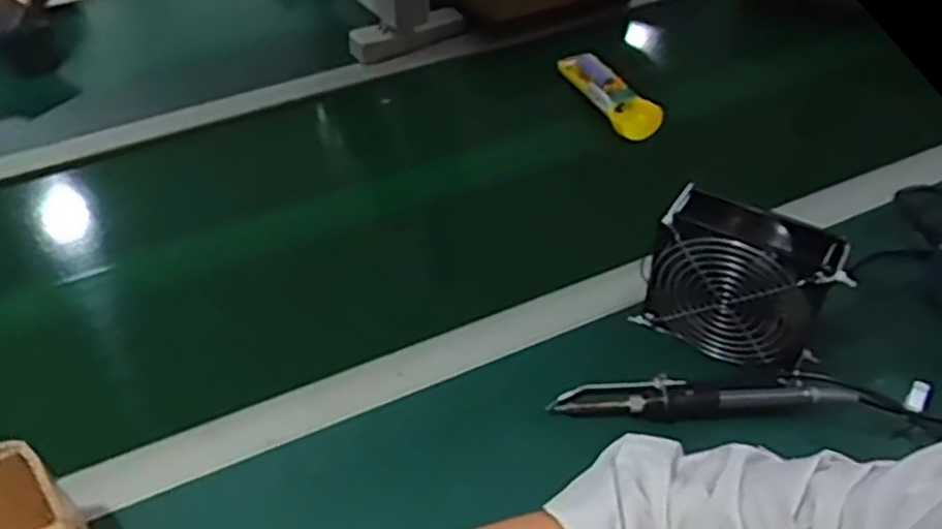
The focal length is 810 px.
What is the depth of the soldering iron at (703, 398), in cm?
58.8
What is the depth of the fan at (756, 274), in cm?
59.5
